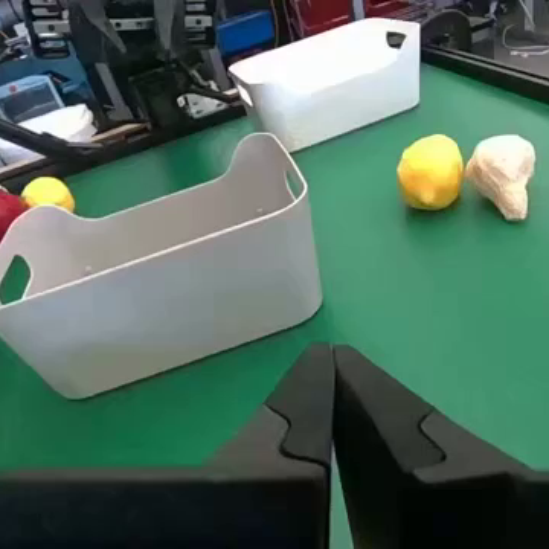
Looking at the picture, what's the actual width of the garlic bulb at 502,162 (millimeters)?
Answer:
40
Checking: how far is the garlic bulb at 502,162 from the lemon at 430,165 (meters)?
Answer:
0.047
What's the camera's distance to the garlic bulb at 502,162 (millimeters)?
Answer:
333
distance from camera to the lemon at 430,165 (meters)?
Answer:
0.348
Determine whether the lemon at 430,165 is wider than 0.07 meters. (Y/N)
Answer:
N
